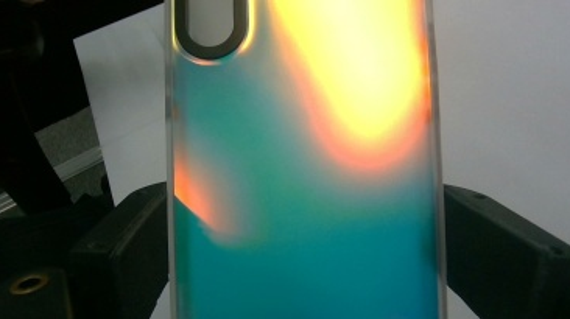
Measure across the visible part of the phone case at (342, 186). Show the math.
Actual span ≈ 6.5 cm
Edge pixels: (169, 188), (441, 185)
Span in pixels = √((441 − 169)² + (188 − 185)²) = 272 px
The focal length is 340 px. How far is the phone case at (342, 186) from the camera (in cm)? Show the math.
Depth = focal length × actual span ÷ span in pixels = 340 × 6.5 ÷ 272 = 8.1 cm
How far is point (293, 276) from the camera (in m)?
0.08
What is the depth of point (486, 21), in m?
0.34
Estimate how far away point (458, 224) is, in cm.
8.1
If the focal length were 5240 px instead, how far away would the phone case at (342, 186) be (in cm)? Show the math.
Depth = focal length × actual span ÷ span in pixels = 5240 × 6.5 ÷ 272 = 125.2 cm
